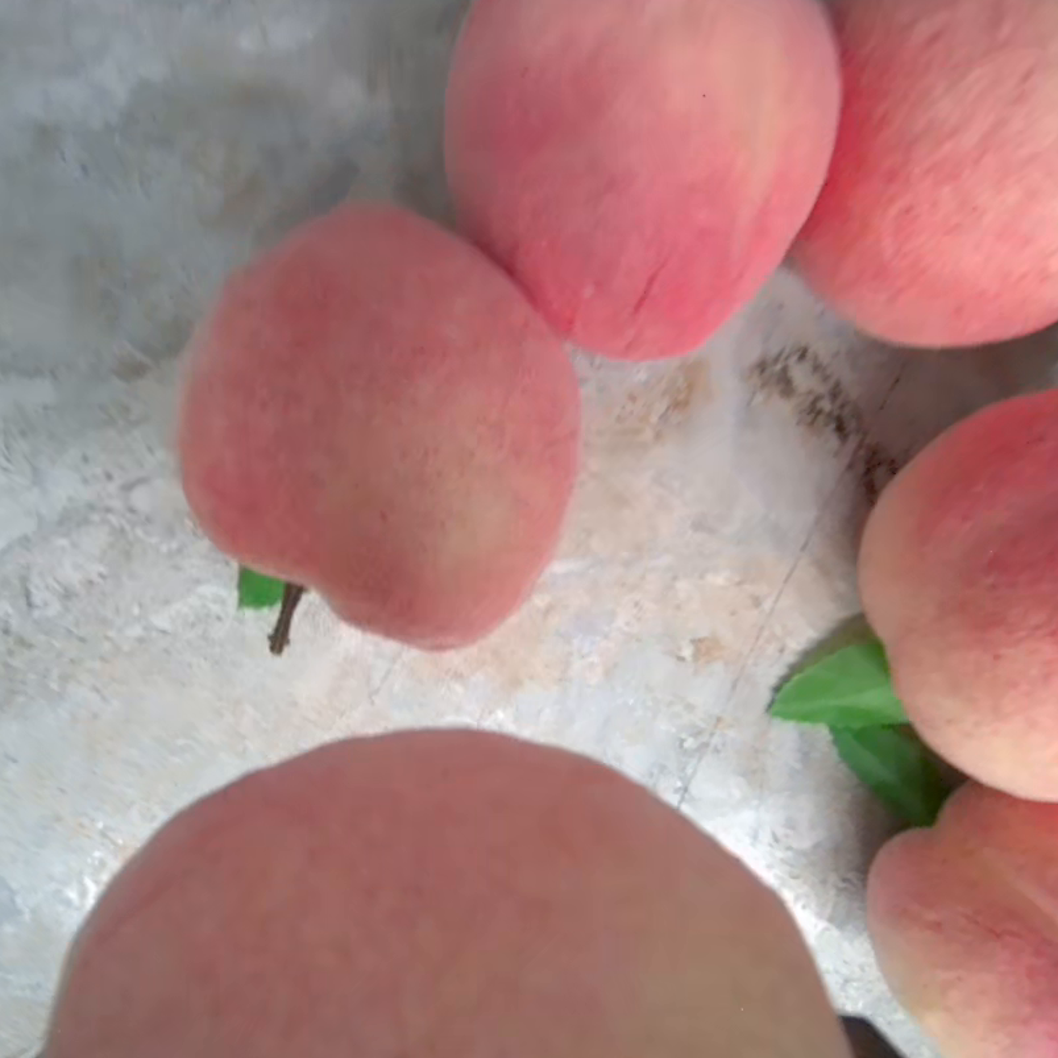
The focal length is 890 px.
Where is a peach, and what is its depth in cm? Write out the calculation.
Position in the image: (639, 110)
Edges: (472, 8), (796, 230)
Size in the image = √((796 − 472)² + (230 − 8)²) = 393 px
Real size ≈ 7.0 cm
Depth = focal length × real size ÷ size in the image = 890 × 7.0 ÷ 393 = 15.9 cm
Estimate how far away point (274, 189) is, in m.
0.209
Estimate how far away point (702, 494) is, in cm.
23.0
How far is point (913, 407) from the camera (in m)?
0.231
